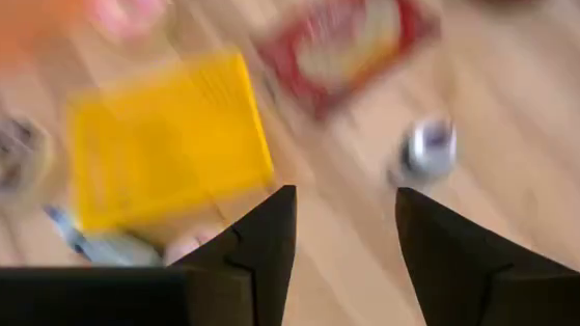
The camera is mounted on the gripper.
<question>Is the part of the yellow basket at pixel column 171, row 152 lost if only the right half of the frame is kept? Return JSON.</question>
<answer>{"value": "yes"}</answer>
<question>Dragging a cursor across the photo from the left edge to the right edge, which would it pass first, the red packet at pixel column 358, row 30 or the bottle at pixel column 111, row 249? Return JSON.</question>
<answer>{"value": "the bottle"}</answer>
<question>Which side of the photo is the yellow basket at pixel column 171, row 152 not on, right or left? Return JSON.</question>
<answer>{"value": "right"}</answer>
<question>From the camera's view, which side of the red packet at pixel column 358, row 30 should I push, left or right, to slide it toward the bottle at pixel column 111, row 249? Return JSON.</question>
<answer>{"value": "right"}</answer>
